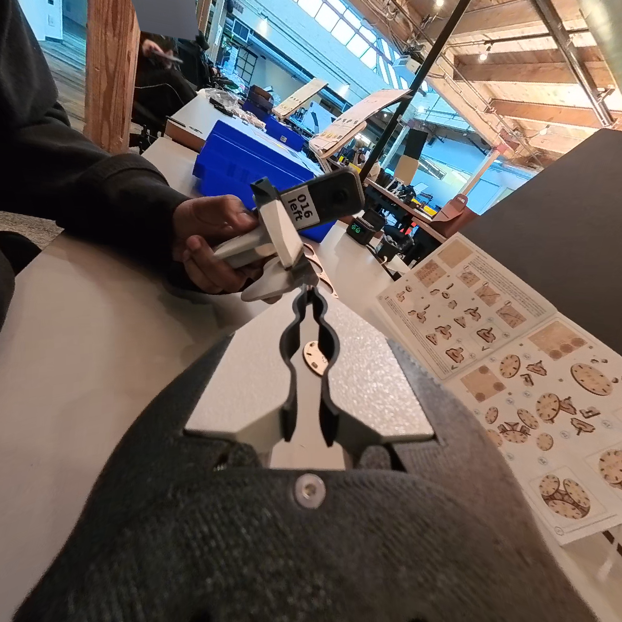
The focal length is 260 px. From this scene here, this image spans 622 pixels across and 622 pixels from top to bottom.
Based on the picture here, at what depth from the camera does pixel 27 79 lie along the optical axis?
0.687ft

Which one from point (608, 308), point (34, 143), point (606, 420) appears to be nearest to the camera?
point (34, 143)

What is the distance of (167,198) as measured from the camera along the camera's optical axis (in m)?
0.248

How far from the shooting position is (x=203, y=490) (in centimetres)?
5.0

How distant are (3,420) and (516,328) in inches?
18.66

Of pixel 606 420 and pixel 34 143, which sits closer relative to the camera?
pixel 34 143

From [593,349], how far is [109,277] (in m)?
0.506

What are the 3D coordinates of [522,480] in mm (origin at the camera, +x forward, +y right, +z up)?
(284, 231, -185)

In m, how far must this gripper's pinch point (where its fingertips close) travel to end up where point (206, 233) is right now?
0.137

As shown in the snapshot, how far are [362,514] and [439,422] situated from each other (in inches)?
1.24

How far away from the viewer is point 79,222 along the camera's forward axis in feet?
0.820

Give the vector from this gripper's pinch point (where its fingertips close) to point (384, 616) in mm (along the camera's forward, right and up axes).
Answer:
(-116, 10, -58)

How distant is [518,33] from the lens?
385.6 centimetres

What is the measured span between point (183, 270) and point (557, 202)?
0.541 meters

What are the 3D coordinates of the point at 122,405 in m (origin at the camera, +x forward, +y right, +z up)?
(0.164, -0.118, -0.059)

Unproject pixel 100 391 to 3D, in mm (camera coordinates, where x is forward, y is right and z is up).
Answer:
(163, -132, -51)

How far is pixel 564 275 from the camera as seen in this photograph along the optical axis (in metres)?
0.353

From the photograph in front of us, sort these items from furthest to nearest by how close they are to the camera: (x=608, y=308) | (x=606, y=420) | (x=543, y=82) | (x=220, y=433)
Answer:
1. (x=543, y=82)
2. (x=608, y=308)
3. (x=606, y=420)
4. (x=220, y=433)

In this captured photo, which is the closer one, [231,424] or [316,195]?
[231,424]

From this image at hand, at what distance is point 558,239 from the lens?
0.378 metres

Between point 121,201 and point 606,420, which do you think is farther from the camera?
point 606,420

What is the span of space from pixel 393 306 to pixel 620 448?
29.0 centimetres

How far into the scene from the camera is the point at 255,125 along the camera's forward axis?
1.786 meters

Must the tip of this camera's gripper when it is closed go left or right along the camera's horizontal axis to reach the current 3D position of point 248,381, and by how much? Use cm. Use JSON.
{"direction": "left", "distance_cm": 1.9}

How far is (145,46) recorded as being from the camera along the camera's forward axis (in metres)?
1.712

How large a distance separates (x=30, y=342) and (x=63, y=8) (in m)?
7.470

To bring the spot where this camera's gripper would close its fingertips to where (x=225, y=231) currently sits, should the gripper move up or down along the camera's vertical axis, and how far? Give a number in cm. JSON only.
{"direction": "up", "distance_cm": 5.6}
